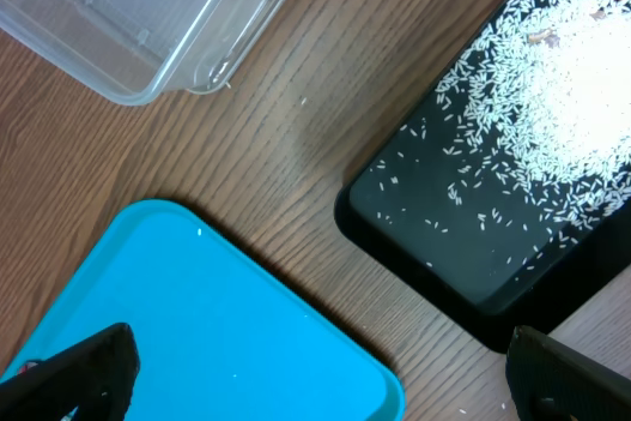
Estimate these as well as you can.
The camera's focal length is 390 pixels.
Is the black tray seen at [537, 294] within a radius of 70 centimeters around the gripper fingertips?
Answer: yes
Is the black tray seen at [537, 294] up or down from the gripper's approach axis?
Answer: down
